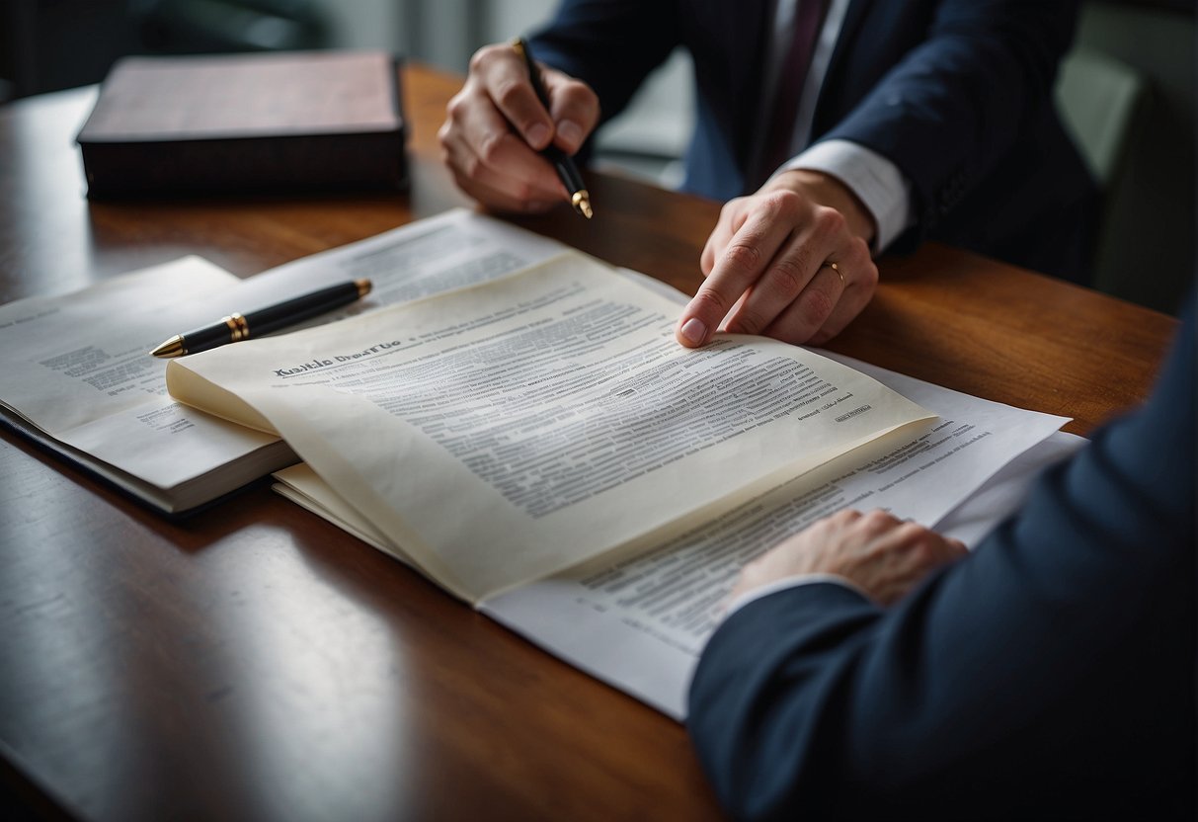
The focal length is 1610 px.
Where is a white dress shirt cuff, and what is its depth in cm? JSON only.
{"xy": [789, 585], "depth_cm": 62.5}
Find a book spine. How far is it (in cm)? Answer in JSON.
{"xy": [246, 164], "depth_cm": 102.8}
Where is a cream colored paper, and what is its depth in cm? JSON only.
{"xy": [538, 420], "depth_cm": 73.9}
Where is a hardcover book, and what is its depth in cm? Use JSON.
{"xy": [246, 125], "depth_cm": 104.1}
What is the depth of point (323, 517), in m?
0.704
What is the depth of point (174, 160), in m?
1.017
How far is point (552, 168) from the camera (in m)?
0.990
